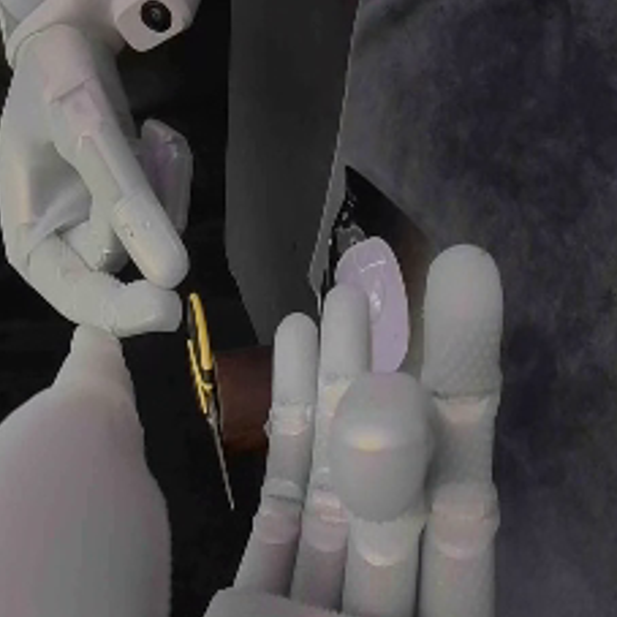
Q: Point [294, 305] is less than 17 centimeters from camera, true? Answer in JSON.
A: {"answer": false}
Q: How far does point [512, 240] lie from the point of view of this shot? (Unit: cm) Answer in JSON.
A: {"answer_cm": 17}
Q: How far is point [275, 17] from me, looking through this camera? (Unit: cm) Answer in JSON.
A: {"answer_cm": 40}
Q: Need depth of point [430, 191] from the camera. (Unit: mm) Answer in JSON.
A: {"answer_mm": 220}
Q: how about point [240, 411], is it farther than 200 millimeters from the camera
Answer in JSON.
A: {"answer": true}
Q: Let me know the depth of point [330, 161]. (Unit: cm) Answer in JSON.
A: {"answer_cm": 33}
